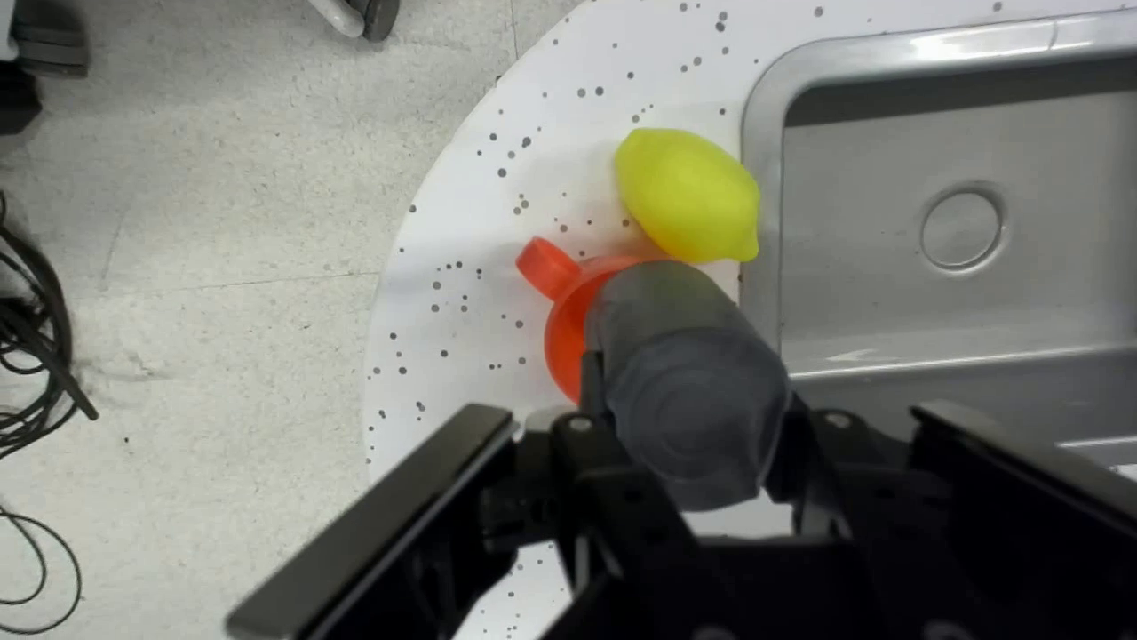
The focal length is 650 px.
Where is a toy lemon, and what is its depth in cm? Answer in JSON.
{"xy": [688, 188], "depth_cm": 21.4}
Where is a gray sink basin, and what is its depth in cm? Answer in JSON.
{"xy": [942, 140], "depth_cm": 30.3}
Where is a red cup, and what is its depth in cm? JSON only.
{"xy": [570, 281], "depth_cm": 22.4}
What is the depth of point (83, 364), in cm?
85.7
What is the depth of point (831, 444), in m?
0.119
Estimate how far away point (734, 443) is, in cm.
14.0
